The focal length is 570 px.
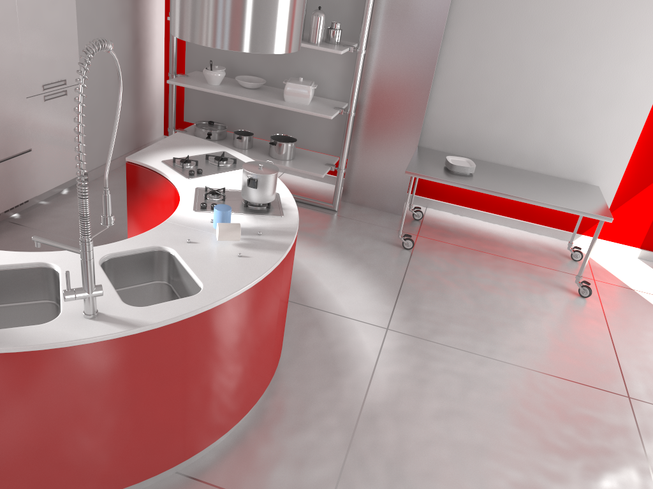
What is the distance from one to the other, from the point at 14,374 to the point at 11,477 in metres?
0.49

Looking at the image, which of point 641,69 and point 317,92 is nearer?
point 641,69

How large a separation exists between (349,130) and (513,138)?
139 cm

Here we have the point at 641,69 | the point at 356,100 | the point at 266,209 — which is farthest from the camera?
the point at 356,100

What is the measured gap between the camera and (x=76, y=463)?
2.11 meters

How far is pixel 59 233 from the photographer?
4132 mm

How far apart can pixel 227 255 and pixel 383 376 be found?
1303 millimetres

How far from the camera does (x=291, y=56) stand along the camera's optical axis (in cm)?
502

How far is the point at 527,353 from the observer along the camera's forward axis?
3660 millimetres

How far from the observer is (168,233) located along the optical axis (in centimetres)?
257

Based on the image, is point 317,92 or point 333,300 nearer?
point 333,300

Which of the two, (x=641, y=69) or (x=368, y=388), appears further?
(x=641, y=69)

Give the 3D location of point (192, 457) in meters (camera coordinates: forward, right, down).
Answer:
(2.53, -0.60, 0.96)

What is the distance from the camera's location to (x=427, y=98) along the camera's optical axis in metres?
4.78

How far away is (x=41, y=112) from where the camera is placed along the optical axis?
423 centimetres

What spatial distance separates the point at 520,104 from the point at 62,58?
143 inches

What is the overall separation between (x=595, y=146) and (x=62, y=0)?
4294 millimetres

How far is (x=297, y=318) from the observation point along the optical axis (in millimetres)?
3634

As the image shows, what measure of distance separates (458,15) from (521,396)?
2.98 metres

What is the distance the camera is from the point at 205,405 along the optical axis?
93.5 inches

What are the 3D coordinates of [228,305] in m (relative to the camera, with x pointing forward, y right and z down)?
(2.23, -0.39, 0.24)

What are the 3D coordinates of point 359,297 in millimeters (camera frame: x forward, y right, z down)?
(3956, 230, 372)

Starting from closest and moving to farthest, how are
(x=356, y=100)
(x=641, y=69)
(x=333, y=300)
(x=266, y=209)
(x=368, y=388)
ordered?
1. (x=266, y=209)
2. (x=368, y=388)
3. (x=333, y=300)
4. (x=641, y=69)
5. (x=356, y=100)
